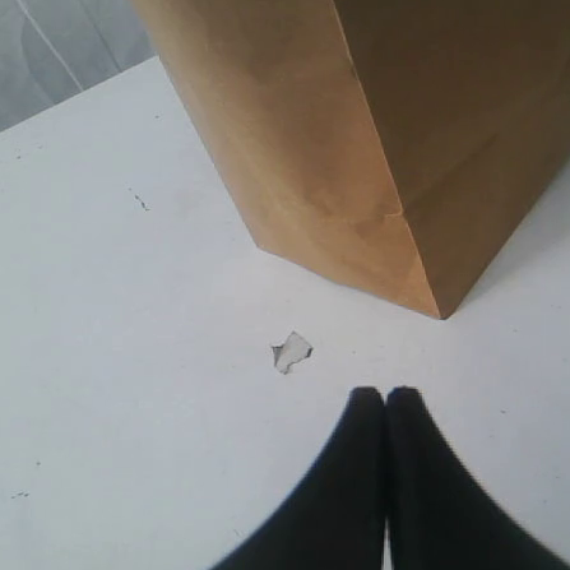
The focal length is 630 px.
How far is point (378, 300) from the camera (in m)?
0.33
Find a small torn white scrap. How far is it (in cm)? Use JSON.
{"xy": [296, 348], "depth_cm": 31.7}
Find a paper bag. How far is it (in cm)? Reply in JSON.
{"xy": [384, 128], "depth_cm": 23.7}
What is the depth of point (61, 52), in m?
0.68
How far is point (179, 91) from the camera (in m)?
0.30
